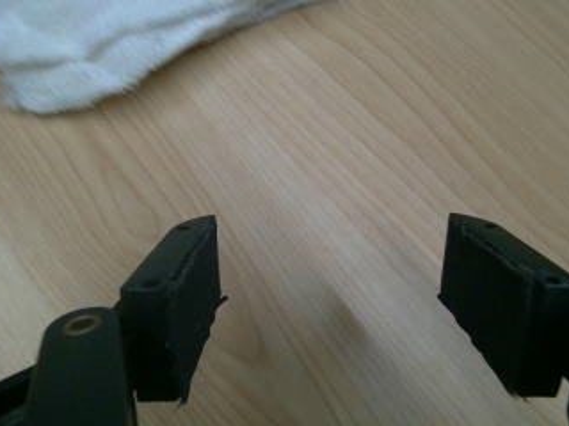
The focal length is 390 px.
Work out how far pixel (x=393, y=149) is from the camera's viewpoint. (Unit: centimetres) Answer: about 15.8 centimetres
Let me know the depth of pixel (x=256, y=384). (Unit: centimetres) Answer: about 11.4 centimetres
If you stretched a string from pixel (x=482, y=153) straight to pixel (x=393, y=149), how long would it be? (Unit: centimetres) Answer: about 4.3 centimetres
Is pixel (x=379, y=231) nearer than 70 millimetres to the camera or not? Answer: no
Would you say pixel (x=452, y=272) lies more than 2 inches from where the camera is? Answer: yes
